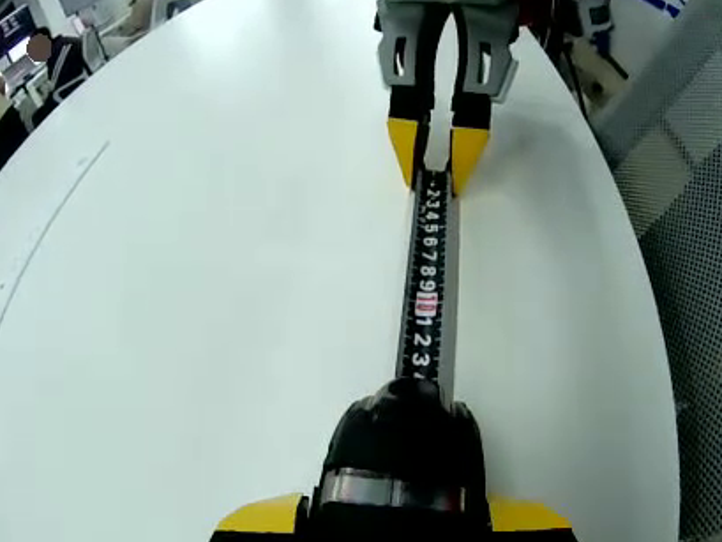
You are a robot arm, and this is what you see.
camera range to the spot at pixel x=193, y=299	9.1 in.
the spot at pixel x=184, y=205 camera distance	11.5 in.
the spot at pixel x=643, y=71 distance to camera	8.9 in.
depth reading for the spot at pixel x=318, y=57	17.4 in.
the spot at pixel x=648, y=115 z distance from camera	9.2 in.
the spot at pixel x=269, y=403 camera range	7.2 in.
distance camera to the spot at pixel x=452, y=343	7.3 in.
